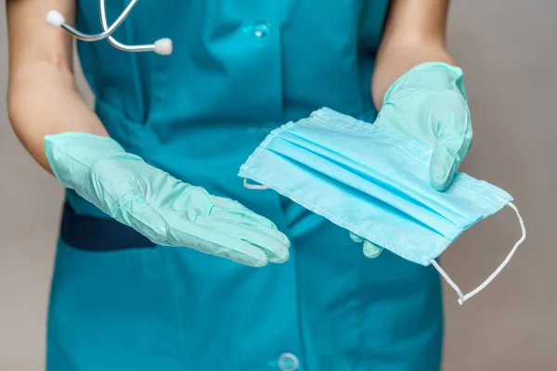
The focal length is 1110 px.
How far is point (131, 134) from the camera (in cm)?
81.7
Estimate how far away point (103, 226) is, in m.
0.81
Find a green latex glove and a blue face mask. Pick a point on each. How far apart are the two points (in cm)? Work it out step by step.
Green latex glove: pixel (161, 201), depth ≈ 73.1 cm
Blue face mask: pixel (372, 186), depth ≈ 74.4 cm
Offset in the image plane ≈ 14.0 cm
Depth offset = 74.4 - 73.1 = 1.3 cm
Total distance = sqrt(offset in the image plane^2 + depth offset^2) = sqrt(14.0^2 + 1.3^2) = 14.1 cm
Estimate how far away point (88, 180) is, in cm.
74.7
